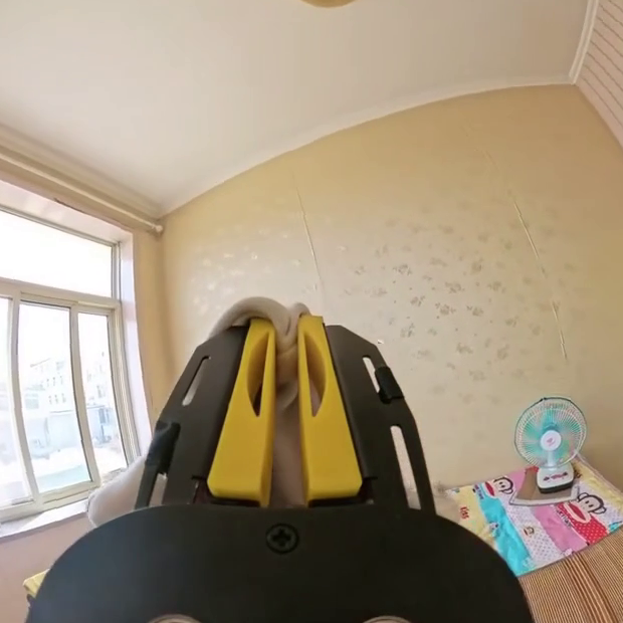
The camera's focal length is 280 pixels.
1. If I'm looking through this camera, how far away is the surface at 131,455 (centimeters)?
164cm.
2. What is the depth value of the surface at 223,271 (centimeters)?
202cm.
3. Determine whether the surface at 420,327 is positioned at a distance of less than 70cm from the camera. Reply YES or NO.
NO.
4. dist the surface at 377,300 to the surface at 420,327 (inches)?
12in.
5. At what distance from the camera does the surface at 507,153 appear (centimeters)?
155cm.
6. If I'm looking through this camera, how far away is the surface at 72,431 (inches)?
50in.
